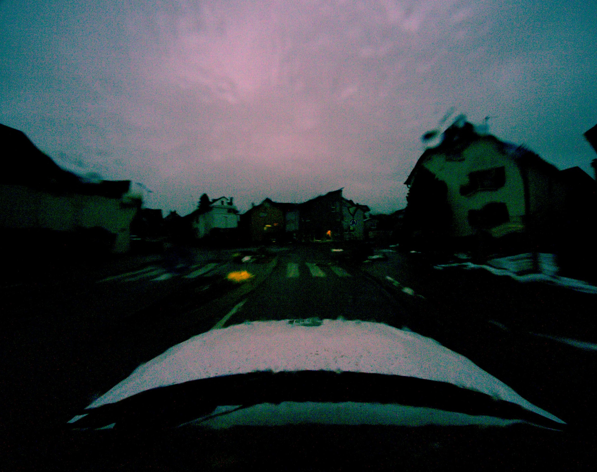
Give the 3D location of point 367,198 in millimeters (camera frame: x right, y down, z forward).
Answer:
(4415, -2395, 15158)

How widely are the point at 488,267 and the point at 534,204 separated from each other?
12151mm

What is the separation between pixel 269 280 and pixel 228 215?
38.5 m

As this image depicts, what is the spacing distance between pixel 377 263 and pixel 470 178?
488 inches

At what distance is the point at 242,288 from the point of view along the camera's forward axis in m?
6.23

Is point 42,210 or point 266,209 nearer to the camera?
point 42,210

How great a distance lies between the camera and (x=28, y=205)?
1693cm

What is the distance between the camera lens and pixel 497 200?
15.8 m

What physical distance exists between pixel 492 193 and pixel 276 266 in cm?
1633

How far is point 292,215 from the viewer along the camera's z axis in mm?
52716

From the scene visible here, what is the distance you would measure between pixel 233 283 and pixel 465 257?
34.8 feet

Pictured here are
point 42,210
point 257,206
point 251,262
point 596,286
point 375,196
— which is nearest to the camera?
point 596,286

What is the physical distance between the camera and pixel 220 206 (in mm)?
42243

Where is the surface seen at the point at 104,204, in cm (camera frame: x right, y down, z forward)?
(-1726, -259, 1947)

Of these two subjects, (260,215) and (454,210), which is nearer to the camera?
(454,210)

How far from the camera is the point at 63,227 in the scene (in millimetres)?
18053

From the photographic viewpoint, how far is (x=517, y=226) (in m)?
14.9

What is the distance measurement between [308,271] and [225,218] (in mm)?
36994

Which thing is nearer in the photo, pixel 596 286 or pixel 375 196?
pixel 596 286

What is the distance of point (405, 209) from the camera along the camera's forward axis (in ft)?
60.9

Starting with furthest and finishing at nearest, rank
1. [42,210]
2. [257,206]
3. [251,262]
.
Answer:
[257,206] > [42,210] > [251,262]

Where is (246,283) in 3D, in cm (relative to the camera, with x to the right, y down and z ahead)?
(-165, 141, 650)

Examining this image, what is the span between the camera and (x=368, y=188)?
15.2 meters
